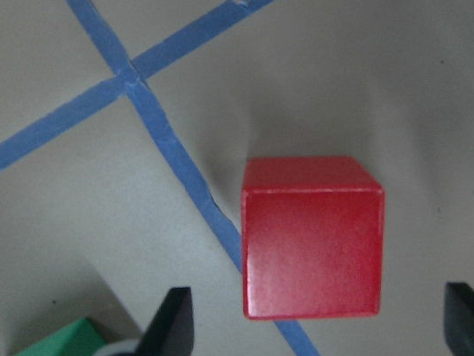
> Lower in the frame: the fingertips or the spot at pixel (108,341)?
The spot at pixel (108,341).
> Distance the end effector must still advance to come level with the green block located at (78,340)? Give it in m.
0.019 meters.
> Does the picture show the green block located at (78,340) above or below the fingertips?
Below.
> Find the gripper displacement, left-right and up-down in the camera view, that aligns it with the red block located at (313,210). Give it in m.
Left 0.002 meters and up 0.037 meters.
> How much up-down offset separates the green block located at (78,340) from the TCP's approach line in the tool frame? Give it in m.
Down 0.031 meters.
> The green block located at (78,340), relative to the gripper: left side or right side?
Left.
